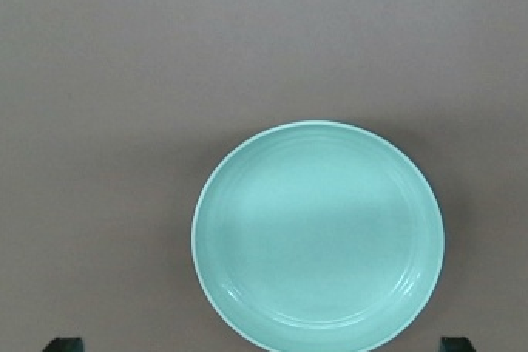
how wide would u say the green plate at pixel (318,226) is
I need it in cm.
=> In reality, the green plate at pixel (318,226) is 19.4cm wide.
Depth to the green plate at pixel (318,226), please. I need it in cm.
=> The distance from the camera to the green plate at pixel (318,226) is 48.7cm.
